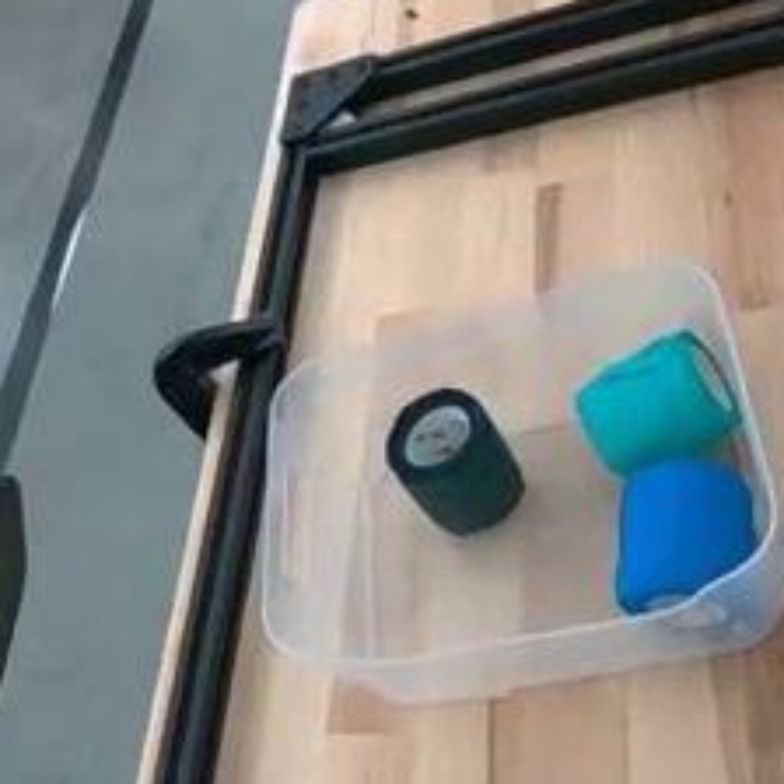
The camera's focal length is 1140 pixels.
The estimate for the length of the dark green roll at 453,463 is 64 millimetres.
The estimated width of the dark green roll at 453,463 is 44 millimetres.
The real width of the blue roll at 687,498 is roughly 48 millimetres.
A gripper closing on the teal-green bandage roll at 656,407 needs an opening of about 61 millimetres.
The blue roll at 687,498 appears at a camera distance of 431 millimetres.
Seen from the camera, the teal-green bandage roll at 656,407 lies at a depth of 453 millimetres.
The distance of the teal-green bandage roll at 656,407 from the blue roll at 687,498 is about 40 millimetres.
